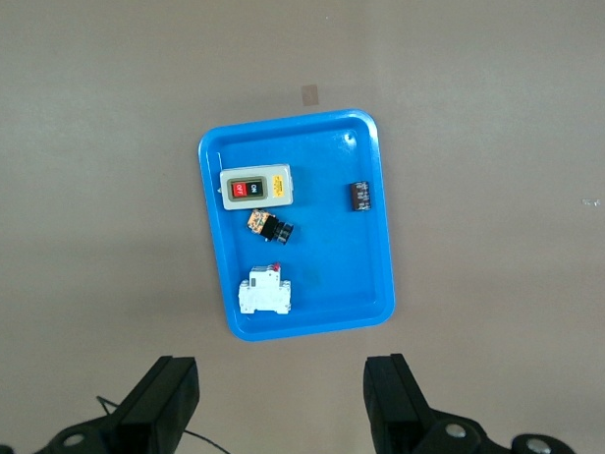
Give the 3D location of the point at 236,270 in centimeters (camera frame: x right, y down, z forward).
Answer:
(-10.4, 6.9, 60.1)

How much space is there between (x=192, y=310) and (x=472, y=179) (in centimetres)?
49.6

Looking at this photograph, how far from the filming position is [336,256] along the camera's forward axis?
0.61m

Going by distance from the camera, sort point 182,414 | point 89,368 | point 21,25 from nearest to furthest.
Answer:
point 182,414
point 21,25
point 89,368

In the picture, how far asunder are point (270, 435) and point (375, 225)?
1.351ft

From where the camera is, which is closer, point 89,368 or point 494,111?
point 494,111

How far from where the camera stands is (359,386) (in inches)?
25.39

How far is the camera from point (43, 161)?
58.6cm

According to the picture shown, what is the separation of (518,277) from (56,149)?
75.9 cm

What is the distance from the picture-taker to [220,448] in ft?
2.17

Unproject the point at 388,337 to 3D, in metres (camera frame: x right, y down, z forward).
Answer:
(0.144, 0.185, 0.632)

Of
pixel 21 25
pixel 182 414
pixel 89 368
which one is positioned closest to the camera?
pixel 182 414

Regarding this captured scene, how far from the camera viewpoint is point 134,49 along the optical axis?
0.56m

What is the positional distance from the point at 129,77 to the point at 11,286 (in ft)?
1.27

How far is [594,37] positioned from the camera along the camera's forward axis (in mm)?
561

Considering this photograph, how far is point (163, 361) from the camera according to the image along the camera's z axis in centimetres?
18.7

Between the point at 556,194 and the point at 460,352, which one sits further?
the point at 460,352

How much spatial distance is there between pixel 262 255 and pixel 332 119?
9.28 inches

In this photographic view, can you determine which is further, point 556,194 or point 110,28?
point 556,194

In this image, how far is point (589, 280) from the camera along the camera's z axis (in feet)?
2.03

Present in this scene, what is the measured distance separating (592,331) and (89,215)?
849 millimetres

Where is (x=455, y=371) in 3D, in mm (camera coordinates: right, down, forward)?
(261, 248, 642)

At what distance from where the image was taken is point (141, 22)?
556 mm
